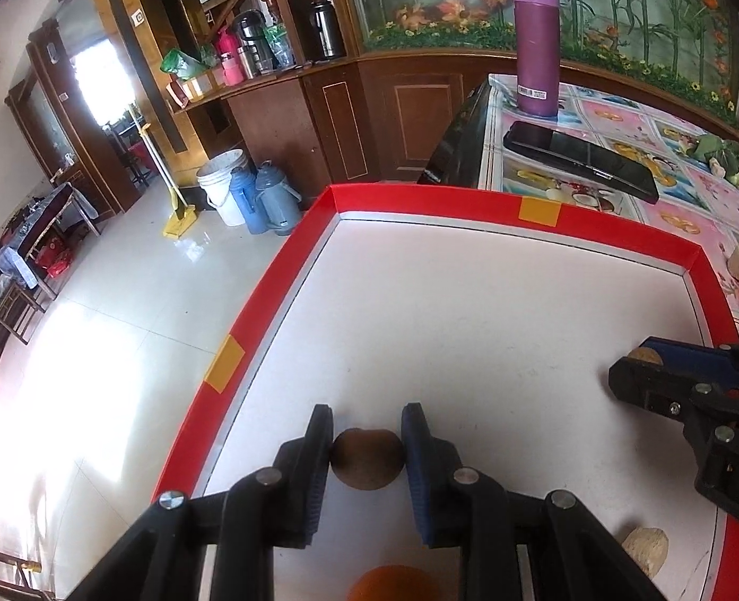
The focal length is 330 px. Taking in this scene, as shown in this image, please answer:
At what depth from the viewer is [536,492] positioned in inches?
3.81

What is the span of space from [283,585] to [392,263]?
0.172 metres

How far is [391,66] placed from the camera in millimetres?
1063

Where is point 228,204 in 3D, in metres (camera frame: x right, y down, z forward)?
(-0.755, -0.532, 1.603)

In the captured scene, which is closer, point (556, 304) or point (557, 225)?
point (556, 304)

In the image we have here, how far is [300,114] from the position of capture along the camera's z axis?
1.213 m

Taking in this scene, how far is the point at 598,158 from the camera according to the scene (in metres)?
0.249

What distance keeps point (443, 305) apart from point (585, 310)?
0.257 feet

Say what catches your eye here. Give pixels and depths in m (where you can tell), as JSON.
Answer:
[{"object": "brown fruit", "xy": [368, 459], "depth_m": 0.100}, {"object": "tray", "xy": [264, 304], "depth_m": 0.162}, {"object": "mop", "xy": [169, 187]}]

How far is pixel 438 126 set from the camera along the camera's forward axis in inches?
48.27

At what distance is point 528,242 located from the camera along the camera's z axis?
0.182m

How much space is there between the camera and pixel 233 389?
14.2 centimetres

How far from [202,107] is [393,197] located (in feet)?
6.239

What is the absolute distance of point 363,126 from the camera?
1321 mm

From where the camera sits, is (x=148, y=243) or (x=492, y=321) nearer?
(x=492, y=321)

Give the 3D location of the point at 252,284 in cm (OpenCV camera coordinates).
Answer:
(-51.9, -7.8, 139.1)

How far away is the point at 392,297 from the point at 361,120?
1384 millimetres

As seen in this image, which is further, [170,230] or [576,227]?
[170,230]
